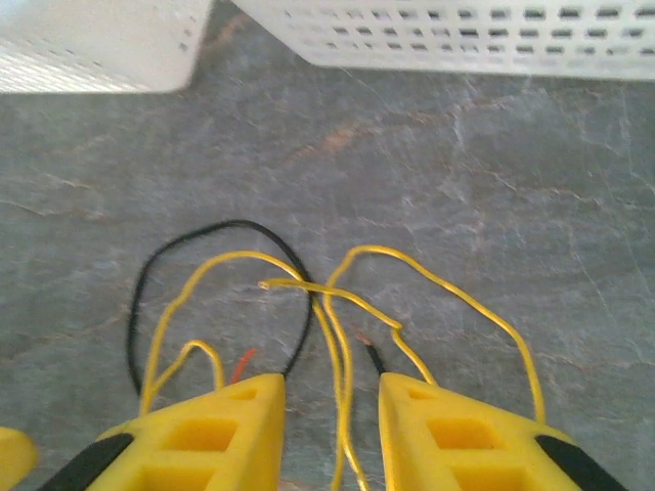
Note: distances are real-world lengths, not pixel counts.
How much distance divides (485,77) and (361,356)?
0.484 ft

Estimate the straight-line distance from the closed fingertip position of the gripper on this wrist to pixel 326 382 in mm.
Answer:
94

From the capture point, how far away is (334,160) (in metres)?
0.208

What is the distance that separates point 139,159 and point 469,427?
0.243 metres

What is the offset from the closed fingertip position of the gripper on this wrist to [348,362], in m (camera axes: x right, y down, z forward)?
(0.007, 0.019, 0.087)

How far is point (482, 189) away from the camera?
0.183 meters

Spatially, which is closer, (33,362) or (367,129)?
(367,129)

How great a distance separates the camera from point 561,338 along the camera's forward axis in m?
0.160

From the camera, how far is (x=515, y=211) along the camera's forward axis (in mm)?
177

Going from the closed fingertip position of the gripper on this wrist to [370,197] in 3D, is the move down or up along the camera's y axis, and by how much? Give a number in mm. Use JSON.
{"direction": "up", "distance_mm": 57}

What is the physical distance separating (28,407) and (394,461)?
9.68 inches

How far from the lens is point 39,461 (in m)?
0.216

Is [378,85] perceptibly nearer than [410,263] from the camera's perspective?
No

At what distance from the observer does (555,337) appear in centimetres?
16.1

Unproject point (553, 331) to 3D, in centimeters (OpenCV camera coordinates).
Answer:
(9.0, 3.7, 16.2)

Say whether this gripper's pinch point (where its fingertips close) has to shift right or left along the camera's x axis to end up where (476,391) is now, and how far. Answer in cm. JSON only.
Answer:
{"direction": "right", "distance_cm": 5.9}

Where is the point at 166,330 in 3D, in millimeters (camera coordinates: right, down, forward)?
(-88, 47, 213)

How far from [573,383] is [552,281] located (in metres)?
0.040

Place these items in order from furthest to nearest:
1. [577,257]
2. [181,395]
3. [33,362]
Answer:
[33,362], [181,395], [577,257]

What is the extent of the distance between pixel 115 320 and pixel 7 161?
0.525 ft

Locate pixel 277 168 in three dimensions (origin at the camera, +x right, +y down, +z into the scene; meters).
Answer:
(-0.029, -0.040, 0.217)

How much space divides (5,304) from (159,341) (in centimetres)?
12.1

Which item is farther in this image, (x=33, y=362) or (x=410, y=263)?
(x=33, y=362)

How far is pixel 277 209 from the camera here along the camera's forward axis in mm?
211

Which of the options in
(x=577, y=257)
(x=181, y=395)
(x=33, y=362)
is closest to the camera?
(x=577, y=257)

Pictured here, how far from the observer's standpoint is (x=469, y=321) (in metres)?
0.171

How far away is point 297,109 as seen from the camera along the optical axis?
222 millimetres
